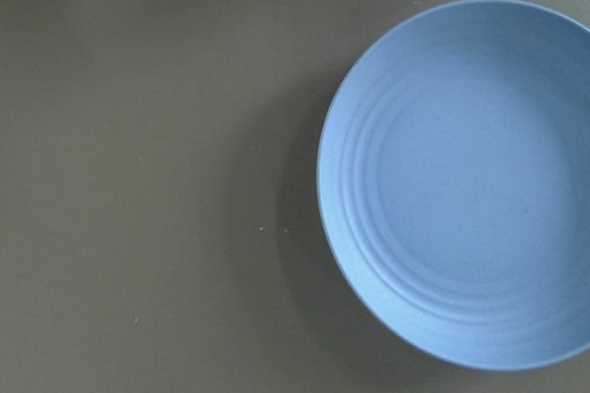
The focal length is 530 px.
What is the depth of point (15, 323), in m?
0.316
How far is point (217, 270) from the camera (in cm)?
32.4
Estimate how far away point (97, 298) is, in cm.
32.0
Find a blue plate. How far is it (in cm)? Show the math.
Pixel: (464, 181)
Opposite edges: (453, 2), (453, 362)
Span in pixels = 362 - 2 = 360 px
Actual span: about 21.2 cm
Distance = focal length * actual span / span in pixels = 530 * 21.2 / 360 = 31.2 cm
